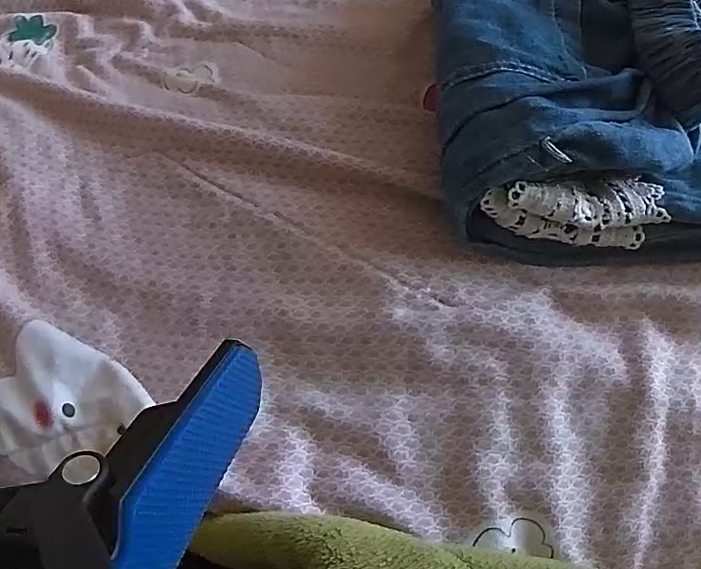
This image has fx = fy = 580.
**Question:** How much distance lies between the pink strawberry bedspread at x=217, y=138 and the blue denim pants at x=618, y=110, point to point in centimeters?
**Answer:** 16.4 centimeters

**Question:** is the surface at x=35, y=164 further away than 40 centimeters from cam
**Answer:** nope

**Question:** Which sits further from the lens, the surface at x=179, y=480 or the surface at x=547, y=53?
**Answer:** the surface at x=547, y=53

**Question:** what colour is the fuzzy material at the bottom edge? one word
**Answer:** green

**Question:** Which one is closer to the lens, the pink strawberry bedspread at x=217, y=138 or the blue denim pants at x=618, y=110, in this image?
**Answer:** the blue denim pants

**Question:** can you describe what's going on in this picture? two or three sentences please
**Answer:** a folded piece of blue denim clothing with some white lacy trim showing sits at the upper right on a wrinkled, pale pink patterned fabric. a black and blue gripper finger reaches in from the lower left. there's also something green and fuzzy along the bottom edge.

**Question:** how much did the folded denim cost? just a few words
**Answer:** can't tell from the photo

